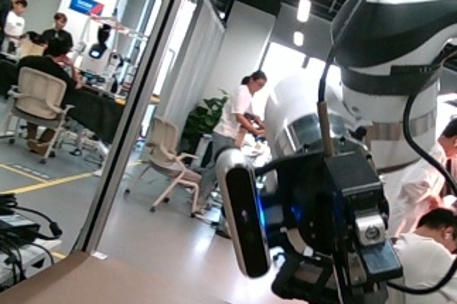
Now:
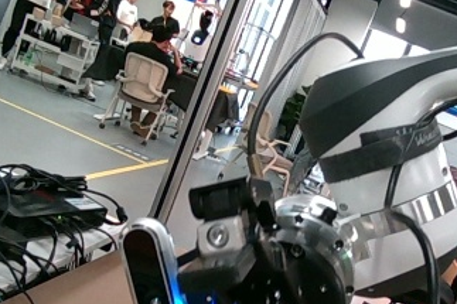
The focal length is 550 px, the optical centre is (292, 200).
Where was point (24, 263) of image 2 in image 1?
out of view
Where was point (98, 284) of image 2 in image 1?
[44, 297]
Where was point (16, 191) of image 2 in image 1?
out of view
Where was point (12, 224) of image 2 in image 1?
out of view
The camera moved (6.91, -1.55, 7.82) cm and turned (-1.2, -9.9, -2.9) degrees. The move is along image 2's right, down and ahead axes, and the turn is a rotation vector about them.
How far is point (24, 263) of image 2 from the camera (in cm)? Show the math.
Match in image 1: out of view, so can't triangulate
Depth by eye ~ 96.0 cm
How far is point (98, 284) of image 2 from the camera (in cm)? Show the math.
Match in image 1: (44, 297)
Lens distortion: small
Corrected for the turn = (44, 297) rotated by (1.2, 9.9, 2.9) degrees = (148, 270)
Parallax in x = 148 - 98 = 50 px
Pixels from centre = 148 - 292 = -144 px
Depth = (focal length * move right - pixels from centre * move ahead) / parallax = (550 * 6.91 - (-144) * 7.82) / 50 = (3800.5 - (-1126.08)) / 50 = 4926.58 / 50 = 98.5 cm
